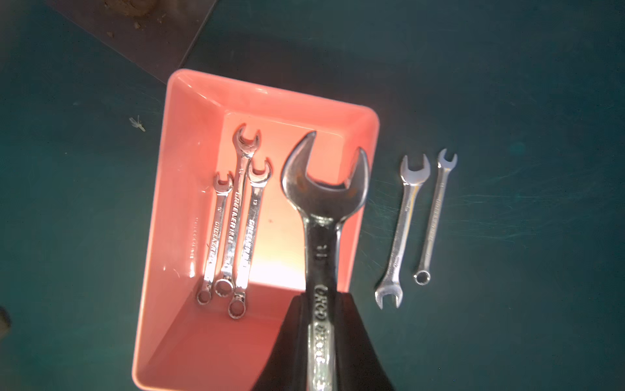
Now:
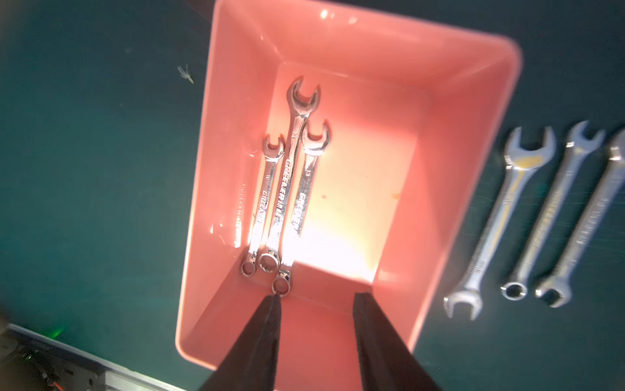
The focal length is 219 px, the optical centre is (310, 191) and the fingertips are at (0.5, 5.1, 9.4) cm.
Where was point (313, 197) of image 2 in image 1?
[261, 222]
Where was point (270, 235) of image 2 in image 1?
[224, 261]
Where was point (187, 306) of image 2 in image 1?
[144, 341]
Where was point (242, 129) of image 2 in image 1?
[194, 170]
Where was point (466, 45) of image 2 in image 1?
[352, 109]
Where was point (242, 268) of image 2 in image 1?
[198, 298]
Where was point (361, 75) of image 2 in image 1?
[292, 122]
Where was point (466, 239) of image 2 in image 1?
[385, 242]
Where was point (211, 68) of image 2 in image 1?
[166, 130]
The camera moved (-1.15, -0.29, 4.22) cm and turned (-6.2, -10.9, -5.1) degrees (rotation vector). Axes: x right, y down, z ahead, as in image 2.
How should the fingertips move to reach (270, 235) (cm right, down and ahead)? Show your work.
Match in image 1: (224, 261)
Lens distortion: small
Corrected for the turn = (224, 261) rotated by (6.2, 10.9, 5.1) degrees = (266, 227)
Shift in y = 227 - 235 = -8 px, too small to triangulate
Estimated depth ≈ 22.4 cm
Right of the camera ≈ -4.0 cm
Down from the camera ≈ 4.2 cm
From the fingertips = (right, down, depth) - fingertips = (-4.0, 4.2, 22.4) - (0.5, 5.1, 9.4) = (-4.5, -0.9, 13.0) cm
Between the fingers? no
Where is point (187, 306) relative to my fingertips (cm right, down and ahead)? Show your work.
Match in image 1: (144, 341)
Lens distortion: small, but non-square pixels can throw off triangulation
Estimated depth ≈ 16.1 cm
Right of the camera ≈ -9.0 cm
Down from the camera ≈ 7.9 cm
From the fingertips = (right, down, depth) - fingertips = (-9.0, 7.9, 16.1) - (0.5, 5.1, 9.4) = (-9.5, 2.8, 6.7) cm
Between the fingers? no
